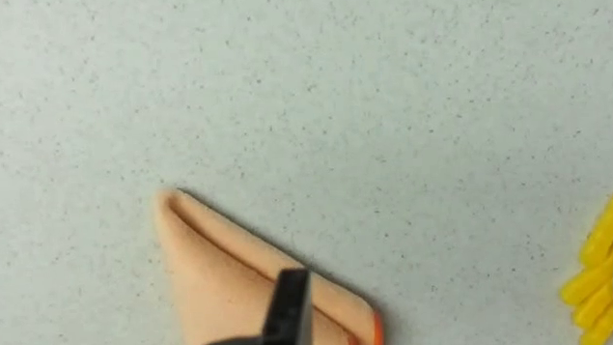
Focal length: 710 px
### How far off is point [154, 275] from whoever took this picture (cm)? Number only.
49.8

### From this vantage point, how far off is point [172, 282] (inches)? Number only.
18.4

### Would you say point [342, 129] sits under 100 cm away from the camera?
Yes

